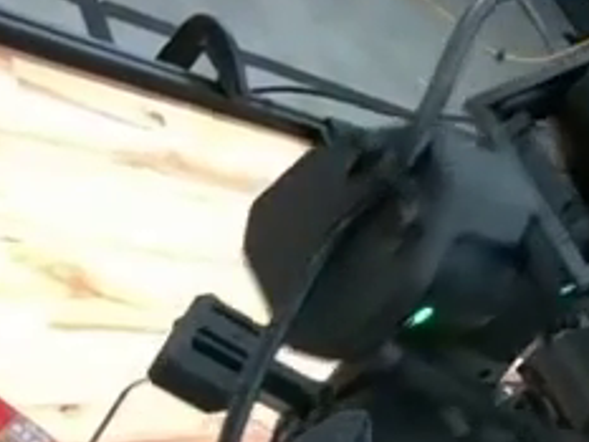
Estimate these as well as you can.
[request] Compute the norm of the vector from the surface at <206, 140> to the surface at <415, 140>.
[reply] 53.1 centimetres
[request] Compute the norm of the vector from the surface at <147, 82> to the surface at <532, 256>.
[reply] 54.4 centimetres
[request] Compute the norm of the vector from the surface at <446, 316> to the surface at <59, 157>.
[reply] 43.9 centimetres
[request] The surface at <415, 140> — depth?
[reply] 23.2 centimetres
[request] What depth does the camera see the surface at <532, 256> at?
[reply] 24.6 centimetres
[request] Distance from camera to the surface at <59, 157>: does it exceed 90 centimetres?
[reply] no
